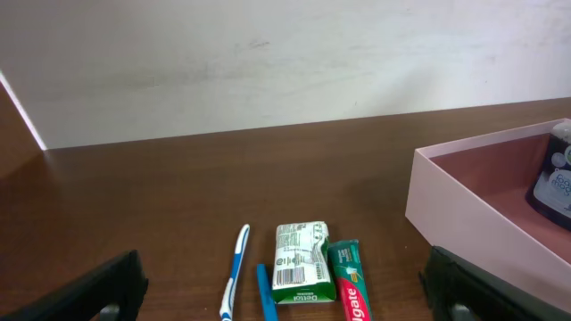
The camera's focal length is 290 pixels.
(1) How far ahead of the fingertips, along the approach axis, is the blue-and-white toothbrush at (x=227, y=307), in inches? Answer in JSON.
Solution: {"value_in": 4.0}
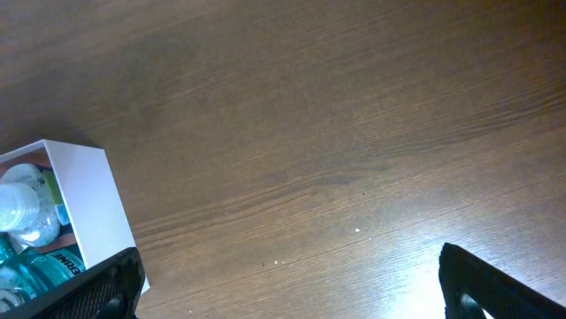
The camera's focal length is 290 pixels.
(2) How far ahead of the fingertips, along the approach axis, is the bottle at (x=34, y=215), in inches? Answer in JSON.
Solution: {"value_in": 5.6}
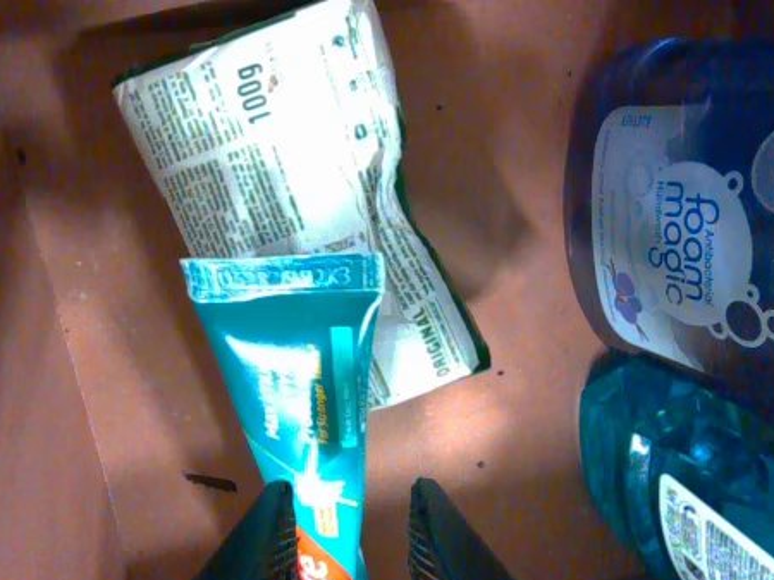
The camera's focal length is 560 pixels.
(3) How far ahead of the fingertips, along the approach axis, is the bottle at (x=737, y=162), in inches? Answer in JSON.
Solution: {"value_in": 1.0}
